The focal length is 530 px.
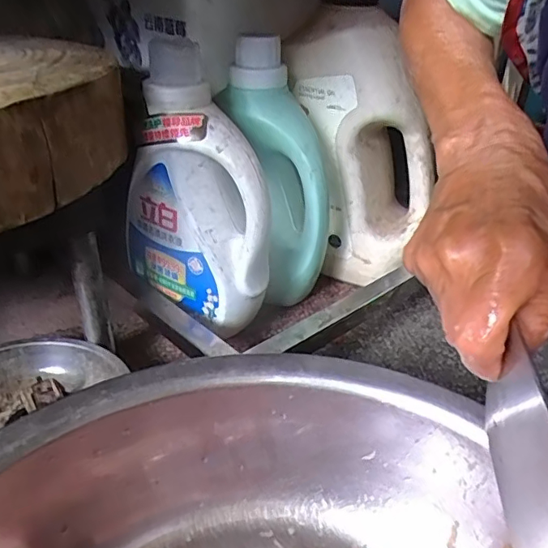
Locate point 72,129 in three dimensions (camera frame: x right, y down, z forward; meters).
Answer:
(-0.147, -0.106, 0.390)

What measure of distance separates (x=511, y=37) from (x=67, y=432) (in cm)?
35.7

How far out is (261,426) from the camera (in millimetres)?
391

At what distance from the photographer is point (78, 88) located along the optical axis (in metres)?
0.39

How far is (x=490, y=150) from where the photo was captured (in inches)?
10.62

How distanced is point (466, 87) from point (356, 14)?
1.015 feet

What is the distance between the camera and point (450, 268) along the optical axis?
0.24 m

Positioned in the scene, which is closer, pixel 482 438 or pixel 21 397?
pixel 482 438

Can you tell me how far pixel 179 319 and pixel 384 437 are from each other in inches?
9.74

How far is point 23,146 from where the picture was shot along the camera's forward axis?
0.36m

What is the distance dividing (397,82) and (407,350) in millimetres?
294

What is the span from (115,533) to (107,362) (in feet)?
0.58

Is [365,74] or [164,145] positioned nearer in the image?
[164,145]

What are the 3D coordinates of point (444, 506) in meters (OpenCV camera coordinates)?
(0.117, 0.160, 0.366)

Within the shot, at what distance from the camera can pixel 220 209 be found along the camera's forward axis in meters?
0.52

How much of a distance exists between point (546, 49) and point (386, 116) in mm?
335

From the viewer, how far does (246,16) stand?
2.149 feet

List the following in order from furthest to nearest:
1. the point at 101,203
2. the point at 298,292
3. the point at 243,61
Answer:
the point at 298,292
the point at 243,61
the point at 101,203

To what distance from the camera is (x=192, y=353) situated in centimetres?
49.1

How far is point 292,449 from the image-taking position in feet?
1.30

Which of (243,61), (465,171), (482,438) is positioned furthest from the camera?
(243,61)

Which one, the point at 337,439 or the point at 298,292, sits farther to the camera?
the point at 298,292

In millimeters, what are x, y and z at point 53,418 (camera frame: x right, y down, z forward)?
(-139, 91, 337)
